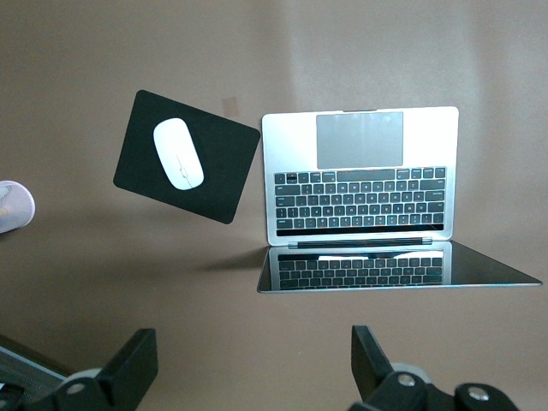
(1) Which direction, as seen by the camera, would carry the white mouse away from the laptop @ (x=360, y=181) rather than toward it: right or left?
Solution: left
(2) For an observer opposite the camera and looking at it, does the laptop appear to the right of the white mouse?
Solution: no
